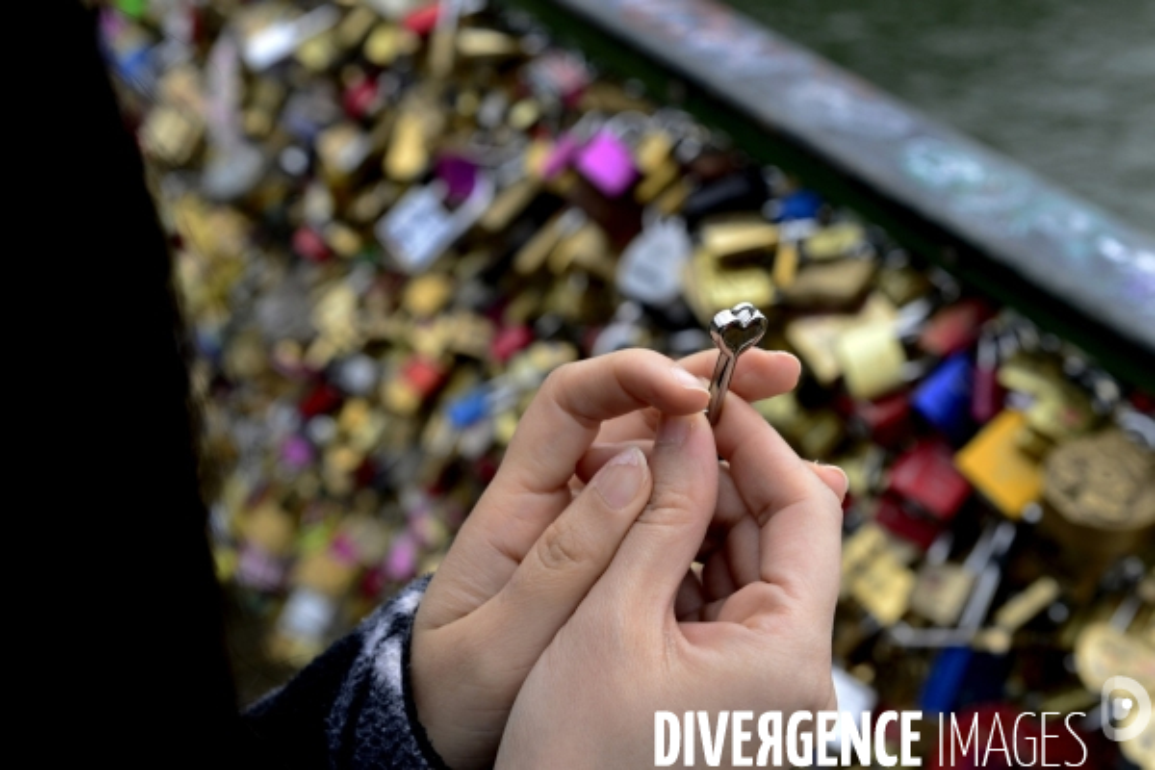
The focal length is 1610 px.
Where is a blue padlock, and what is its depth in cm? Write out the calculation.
Pixel: (948, 397)
Endpoints: (946, 436), (951, 357)
Size in the image = √((951 - 946)² + (436 - 357)²) = 79 px
True size ≈ 3.4 cm
Distance from the camera = focal length × true size / size in the image = 1610 × 3.4 / 79 = 69.3 cm
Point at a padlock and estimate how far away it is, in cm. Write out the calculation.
Pixel: (430, 222)
Endpoints: (387, 249), (491, 183)
Size in the image = √((491 - 387)² + (249 - 183)²) = 123 px
True size ≈ 7.7 cm
Distance from the camera = focal length × true size / size in the image = 1610 × 7.7 / 123 = 100.8 cm
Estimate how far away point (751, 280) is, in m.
0.757
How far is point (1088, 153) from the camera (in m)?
0.960
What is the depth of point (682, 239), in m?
0.803
